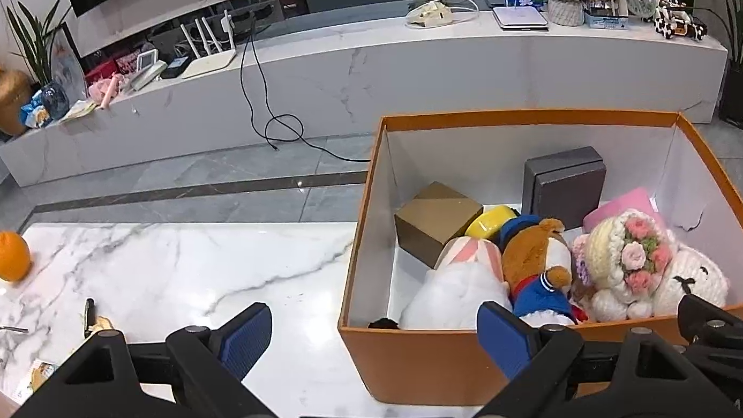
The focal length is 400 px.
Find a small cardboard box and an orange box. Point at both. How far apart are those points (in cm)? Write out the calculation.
Small cardboard box: pixel (439, 214), depth ≈ 34.8 cm
Orange box: pixel (478, 153), depth ≈ 35.9 cm
Gap across the image ≈ 6.8 cm
Depth gap = 35.9 - 34.8 = 1.1 cm
Total distance = sqrt(gap across the image^2 + depth gap^2) = sqrt(6.8^2 + 1.1^2) = 6.9 cm
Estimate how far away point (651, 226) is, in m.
0.220
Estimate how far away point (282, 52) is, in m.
1.184
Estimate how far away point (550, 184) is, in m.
0.317
